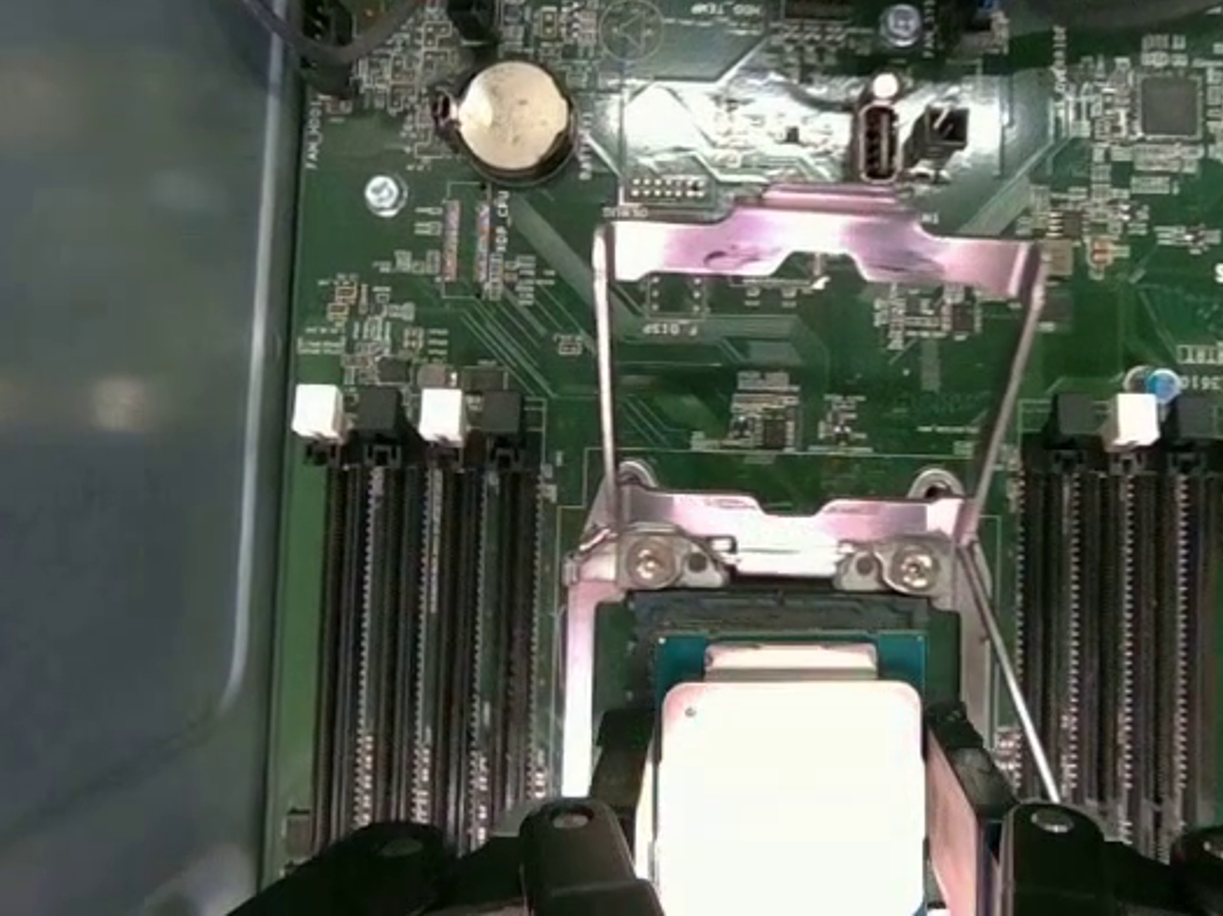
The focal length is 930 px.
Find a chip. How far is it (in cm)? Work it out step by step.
Location: (1168, 99)
Opposite edges: (1170, 75), (1170, 136)
Span in pixels = 136 − 75 = 61 px
Actual span ≈ 1.2 cm
Distance = focal length × actual span / span in pixels = 930 × 1.2 / 61 = 18.3 cm
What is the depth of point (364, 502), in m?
0.162
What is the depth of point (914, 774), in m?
0.145
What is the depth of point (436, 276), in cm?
16.9
